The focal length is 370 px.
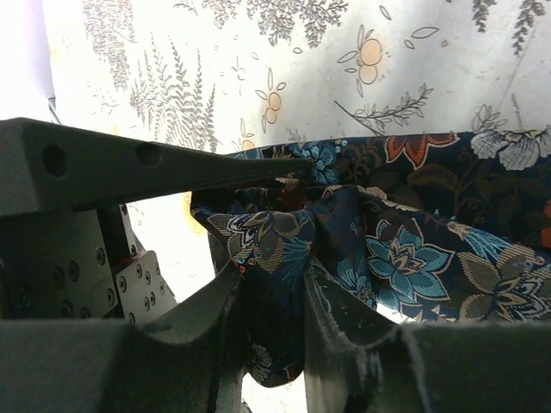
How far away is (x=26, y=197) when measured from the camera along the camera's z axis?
8.3 cm

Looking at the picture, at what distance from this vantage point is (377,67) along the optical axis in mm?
140

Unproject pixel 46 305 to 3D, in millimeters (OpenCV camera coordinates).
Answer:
(-60, 26, 97)

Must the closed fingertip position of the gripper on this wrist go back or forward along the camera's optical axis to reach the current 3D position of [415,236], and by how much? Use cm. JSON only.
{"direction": "back", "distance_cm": 2.5}

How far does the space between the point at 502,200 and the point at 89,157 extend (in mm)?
120

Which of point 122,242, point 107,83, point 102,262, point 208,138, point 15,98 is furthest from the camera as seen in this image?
point 15,98

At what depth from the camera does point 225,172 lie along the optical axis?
0.137 metres

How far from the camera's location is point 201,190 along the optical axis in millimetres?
146

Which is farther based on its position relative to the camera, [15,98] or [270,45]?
[15,98]

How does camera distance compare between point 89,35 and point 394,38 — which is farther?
point 89,35

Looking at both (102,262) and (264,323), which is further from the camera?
(102,262)

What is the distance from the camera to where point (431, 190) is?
0.127m

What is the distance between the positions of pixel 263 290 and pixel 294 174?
0.061m

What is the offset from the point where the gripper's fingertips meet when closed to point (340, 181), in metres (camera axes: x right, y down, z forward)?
(0.026, -0.030, 0.004)

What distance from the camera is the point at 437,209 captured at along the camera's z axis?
0.414 ft

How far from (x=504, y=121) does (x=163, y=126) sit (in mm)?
251

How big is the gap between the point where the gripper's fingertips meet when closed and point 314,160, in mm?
44

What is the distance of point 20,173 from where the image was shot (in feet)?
0.270

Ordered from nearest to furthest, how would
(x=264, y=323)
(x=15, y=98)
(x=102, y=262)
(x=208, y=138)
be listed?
(x=264, y=323)
(x=102, y=262)
(x=208, y=138)
(x=15, y=98)

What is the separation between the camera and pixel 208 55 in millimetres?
228

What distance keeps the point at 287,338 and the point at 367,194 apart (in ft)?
0.202

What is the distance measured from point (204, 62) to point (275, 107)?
0.239 feet

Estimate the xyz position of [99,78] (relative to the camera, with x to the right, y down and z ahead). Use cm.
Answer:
(-19.1, -13.9, 40.5)

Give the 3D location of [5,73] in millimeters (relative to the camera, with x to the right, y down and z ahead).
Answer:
(-430, -212, 592)

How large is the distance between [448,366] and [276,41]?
0.176 metres

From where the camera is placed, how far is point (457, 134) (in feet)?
0.394

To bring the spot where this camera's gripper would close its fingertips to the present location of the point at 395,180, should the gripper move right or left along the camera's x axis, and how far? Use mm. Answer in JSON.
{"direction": "right", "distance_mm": 43}
